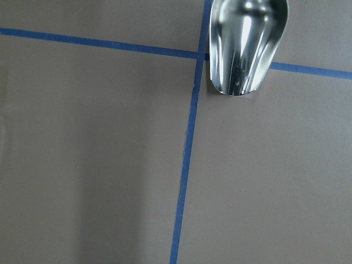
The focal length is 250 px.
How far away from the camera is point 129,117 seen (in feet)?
1.180

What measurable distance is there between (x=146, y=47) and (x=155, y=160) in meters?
0.160

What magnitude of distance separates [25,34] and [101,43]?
4.29 inches

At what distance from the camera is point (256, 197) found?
0.360 m

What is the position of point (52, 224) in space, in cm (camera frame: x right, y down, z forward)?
(-17.6, 13.3, 36.2)

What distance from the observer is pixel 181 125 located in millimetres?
359

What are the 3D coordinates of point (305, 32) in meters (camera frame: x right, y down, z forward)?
(0.182, -0.140, 0.358)

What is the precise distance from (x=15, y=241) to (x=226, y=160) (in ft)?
1.059

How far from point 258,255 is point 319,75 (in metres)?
0.270

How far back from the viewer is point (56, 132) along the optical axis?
360 millimetres

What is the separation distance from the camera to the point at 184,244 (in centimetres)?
36.2

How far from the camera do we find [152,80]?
359mm

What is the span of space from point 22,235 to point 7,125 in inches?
6.22

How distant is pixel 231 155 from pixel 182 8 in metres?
0.218

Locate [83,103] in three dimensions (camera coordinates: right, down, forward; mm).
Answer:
(-132, -39, 360)

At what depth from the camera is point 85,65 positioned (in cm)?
35.9

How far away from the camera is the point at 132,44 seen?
35.9cm

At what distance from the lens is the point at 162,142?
1.180 ft
